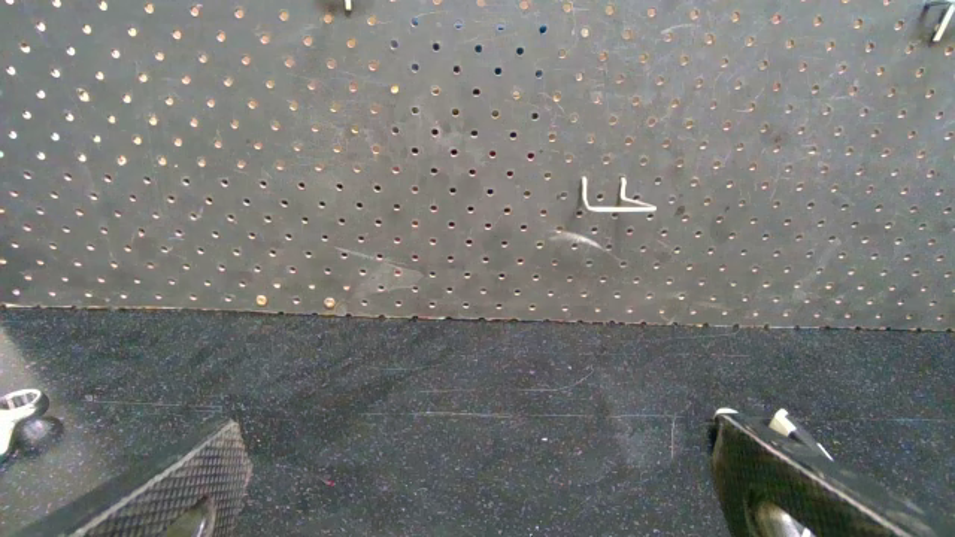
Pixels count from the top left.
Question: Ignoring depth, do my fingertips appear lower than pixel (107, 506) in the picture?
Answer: No.

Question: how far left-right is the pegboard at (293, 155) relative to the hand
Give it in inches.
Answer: 5.3 in to the left.

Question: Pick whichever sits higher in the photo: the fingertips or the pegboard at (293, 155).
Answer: The pegboard at (293, 155) is higher in the photo.

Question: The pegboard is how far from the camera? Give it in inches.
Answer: It's 12.8 in away.

